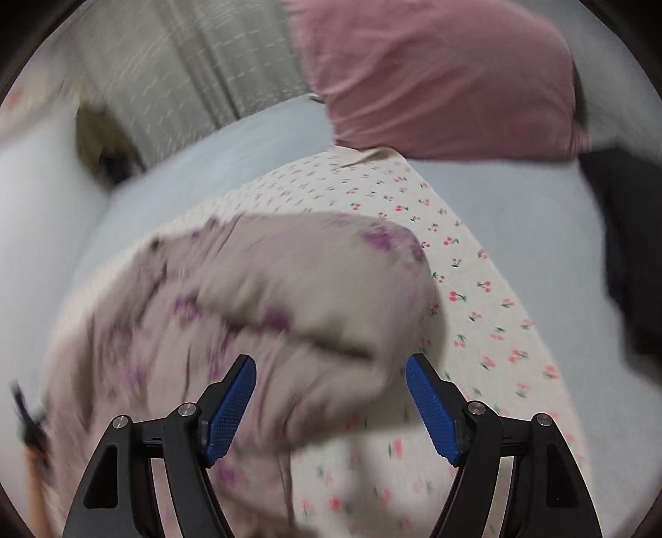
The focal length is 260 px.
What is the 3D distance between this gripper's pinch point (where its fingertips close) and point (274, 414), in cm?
5.5

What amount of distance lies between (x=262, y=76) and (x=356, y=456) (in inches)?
87.97

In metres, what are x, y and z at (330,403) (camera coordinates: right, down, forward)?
(-0.002, 0.064, 0.130)

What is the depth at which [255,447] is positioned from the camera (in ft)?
0.490

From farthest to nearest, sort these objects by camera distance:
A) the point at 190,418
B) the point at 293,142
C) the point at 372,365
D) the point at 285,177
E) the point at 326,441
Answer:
the point at 293,142 > the point at 285,177 > the point at 326,441 > the point at 372,365 > the point at 190,418

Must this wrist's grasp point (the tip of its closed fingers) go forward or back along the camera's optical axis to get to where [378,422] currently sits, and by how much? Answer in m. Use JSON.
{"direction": "forward", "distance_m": 0.031}

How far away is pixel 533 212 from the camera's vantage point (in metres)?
0.230

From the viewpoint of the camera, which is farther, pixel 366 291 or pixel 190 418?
pixel 366 291

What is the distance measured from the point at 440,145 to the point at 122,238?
0.849 m

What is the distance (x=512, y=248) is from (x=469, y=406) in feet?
0.698

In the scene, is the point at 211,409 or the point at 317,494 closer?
the point at 211,409

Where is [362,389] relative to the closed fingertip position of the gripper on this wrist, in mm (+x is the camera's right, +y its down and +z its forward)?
(14, 17, -4)

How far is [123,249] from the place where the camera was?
1.671 feet

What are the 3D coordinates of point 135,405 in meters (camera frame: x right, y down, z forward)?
(-0.213, 0.128, 0.188)

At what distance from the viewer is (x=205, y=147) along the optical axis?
2.711ft

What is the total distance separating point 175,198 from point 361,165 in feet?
1.704

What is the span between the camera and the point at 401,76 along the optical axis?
9.96 inches

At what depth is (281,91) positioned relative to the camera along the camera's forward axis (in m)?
1.551

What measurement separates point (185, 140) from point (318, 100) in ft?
5.115

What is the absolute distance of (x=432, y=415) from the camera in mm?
80

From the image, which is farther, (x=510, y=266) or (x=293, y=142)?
(x=293, y=142)

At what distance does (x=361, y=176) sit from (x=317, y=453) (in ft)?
1.145

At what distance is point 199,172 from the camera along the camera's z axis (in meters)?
0.631

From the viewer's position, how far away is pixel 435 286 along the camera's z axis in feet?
0.701

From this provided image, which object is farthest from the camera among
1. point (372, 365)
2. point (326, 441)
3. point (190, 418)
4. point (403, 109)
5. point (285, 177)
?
point (285, 177)

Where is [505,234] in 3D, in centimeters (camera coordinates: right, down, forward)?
(18.7, -5.8, 22.4)

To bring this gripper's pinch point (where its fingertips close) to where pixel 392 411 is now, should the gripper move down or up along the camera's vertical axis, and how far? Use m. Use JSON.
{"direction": "down", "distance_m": 0.052}
